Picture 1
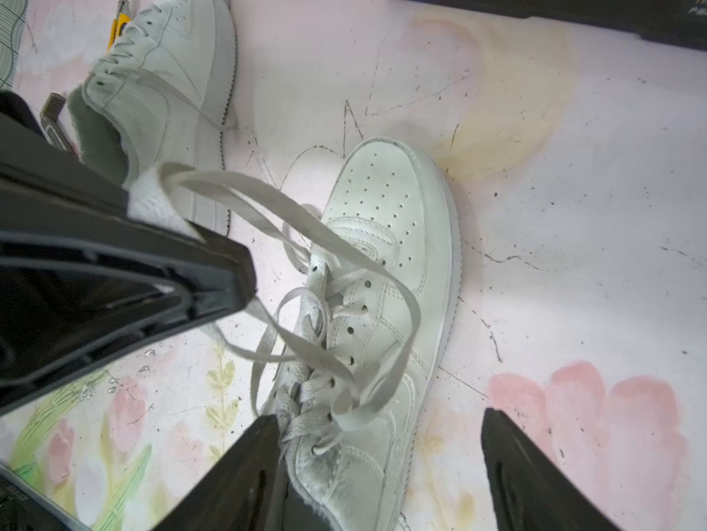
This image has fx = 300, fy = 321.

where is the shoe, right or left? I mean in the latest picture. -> left
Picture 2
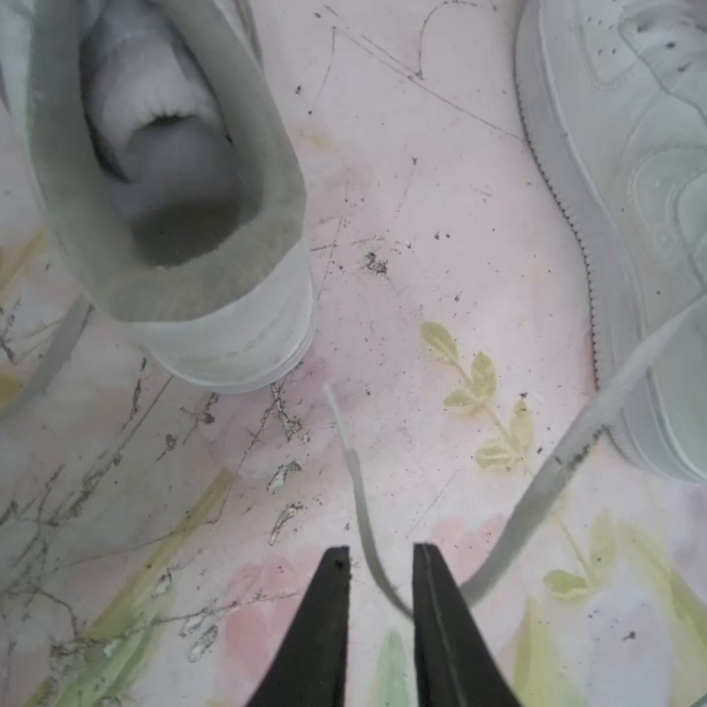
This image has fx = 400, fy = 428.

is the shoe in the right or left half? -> left
